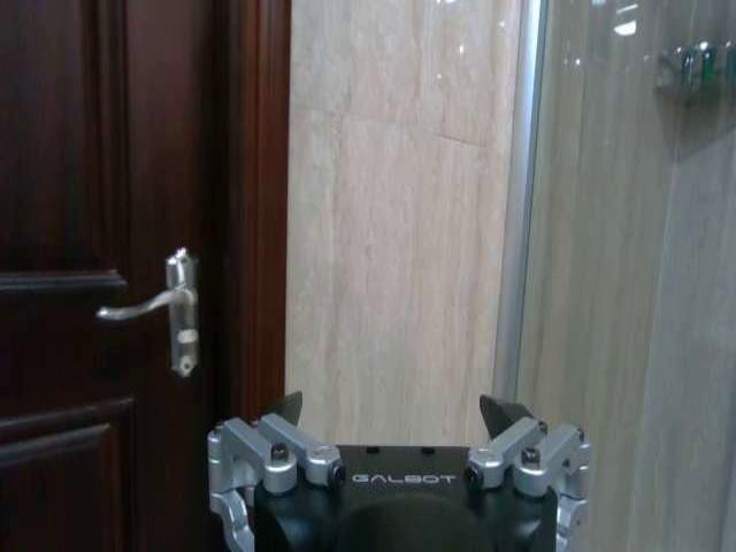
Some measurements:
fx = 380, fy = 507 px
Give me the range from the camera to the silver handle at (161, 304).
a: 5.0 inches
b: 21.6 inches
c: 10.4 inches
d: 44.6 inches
b
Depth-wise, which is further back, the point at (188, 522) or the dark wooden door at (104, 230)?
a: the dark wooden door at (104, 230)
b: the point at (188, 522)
b
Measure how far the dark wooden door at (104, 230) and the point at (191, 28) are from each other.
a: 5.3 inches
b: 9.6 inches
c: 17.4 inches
b
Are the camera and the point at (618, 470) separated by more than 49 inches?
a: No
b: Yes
a
